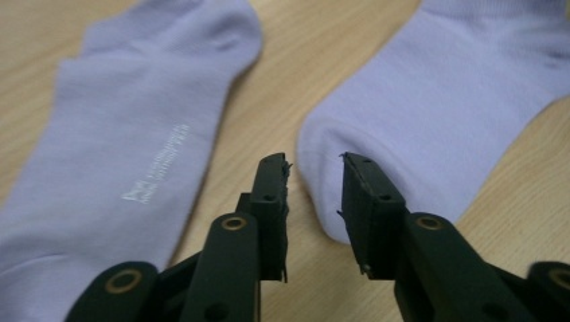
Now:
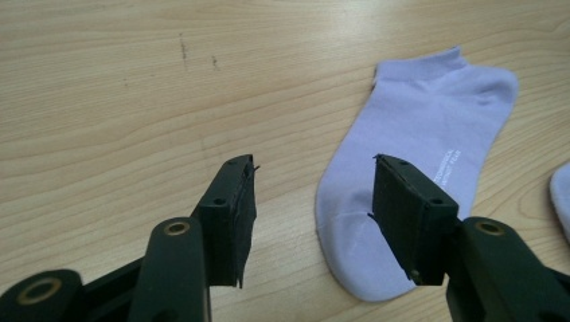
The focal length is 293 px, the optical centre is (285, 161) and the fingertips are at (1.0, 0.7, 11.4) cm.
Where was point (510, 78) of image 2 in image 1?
[241, 7]
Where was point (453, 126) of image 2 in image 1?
[175, 93]
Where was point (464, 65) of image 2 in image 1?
[199, 2]
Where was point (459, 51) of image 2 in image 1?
out of view
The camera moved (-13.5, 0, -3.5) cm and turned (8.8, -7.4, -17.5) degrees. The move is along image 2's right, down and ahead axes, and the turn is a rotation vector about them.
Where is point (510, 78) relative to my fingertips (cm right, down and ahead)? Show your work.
Match in image 1: (241, 7)
Lens distortion: small
With the camera's turn undone = (241, 7) rotated by (-8.8, 7.4, 17.5) degrees = (319, 60)
Disparity in x = 319 - 510 = -191 px
Pixels from centre = 319 - 285 = 34 px
Depth = (focal length * move right - pixels from centre * move ahead) / disparity = (293 * (-13.5) - 34 * (-3.5)) / (-191) = (-3955.5 - (-119)) / (-191) = -3836.5 / (-191) = 20.1 cm
Right of the camera: about 15.6 cm
Down from the camera: about -5.8 cm
Offset = (right, down, depth) - fingertips = (15.6, -5.8, 20.1) - (1.0, 0.7, 11.4) = (14.6, -6.5, 8.7) cm
If I closed now, would that point be between the fingertips? no
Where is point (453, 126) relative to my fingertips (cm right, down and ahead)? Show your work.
Match in image 1: (175, 93)
Lens distortion: small
With the camera's turn undone = (175, 93) rotated by (-8.8, 7.4, 17.5) degrees = (235, 118)
Disparity in x = 235 - 453 = -218 px
Pixels from centre = 235 - 285 = -50 px
Depth = (focal length * move right - pixels from centre * move ahead) / disparity = (293 * (-13.5) - (-50) * (-3.5)) / (-218) = (-3955.5 - 175) / (-218) = -4130.5 / (-218) = 18.9 cm
Right of the camera = (x - centre x) * depth / focal length = (453 - 285) * 18.9 / 293 = 10.8 cm
Down from the camera = (y - centre y) * depth / focal length = (126 - 161) * 18.9 / 293 = -2.3 cm
Offset = (right, down, depth) - fingertips = (10.8, -2.3, 18.9) - (1.0, 0.7, 11.4) = (9.8, -3.0, 7.5) cm
If I closed now, would that point be between the fingertips? no
